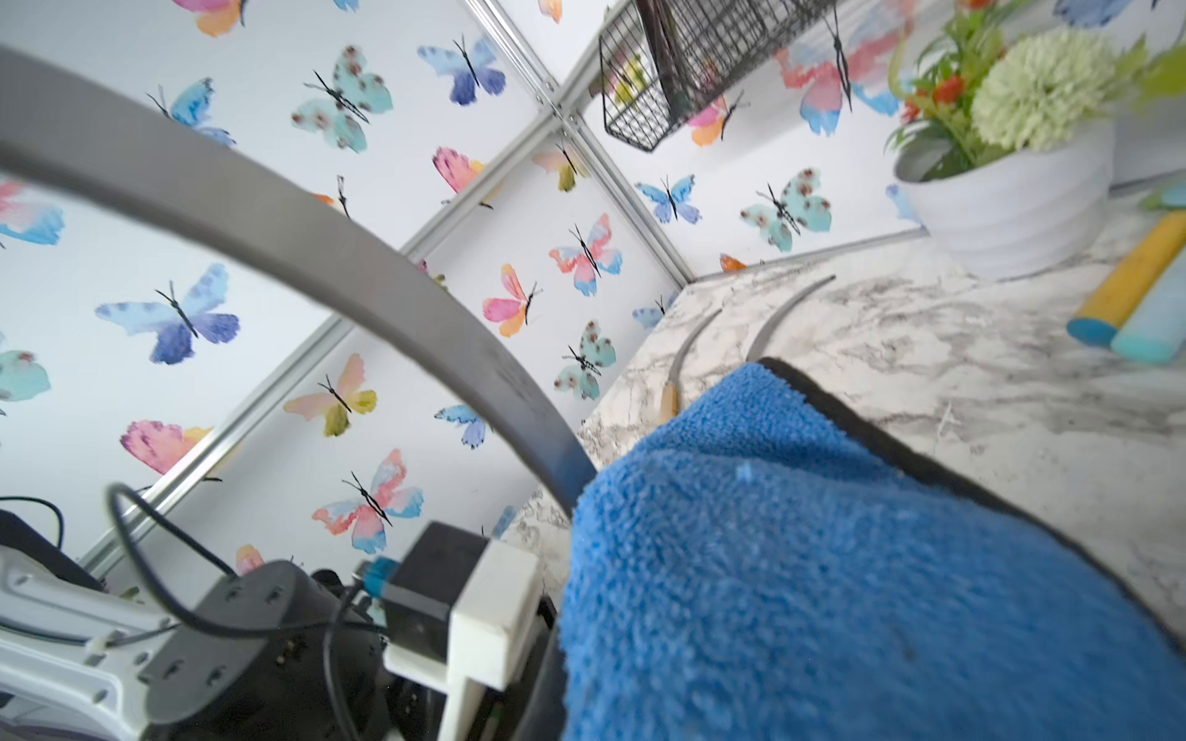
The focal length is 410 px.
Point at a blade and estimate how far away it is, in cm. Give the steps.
Location: (784, 310)
Edges: (745, 358), (817, 280)
Size in pixels = √((817 - 745)² + (358 - 280)²) = 106 px
Real size ≈ 13.7 cm
Depth = focal length × real size / size in pixels = 410 × 13.7 / 106 = 53.0 cm
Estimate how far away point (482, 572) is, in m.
0.135
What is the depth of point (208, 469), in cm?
51.7
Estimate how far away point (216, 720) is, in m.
0.140
